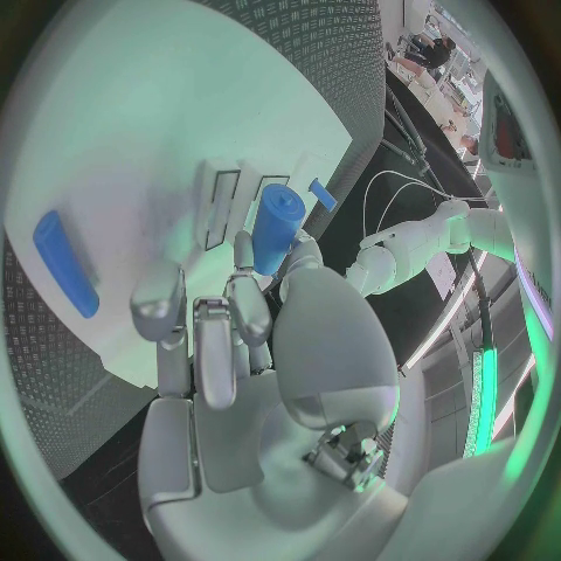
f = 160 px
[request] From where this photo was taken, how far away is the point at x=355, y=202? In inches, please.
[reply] I'd say 25.5in.
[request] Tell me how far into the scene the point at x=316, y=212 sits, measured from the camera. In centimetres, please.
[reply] About 37.6cm.
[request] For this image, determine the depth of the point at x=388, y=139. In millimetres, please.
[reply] Estimated at 471mm.
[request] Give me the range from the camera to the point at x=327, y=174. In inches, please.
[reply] Around 9.9in.
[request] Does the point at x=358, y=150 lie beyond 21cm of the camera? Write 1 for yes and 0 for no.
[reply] 1
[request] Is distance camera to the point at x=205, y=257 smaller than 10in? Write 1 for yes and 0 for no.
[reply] 1
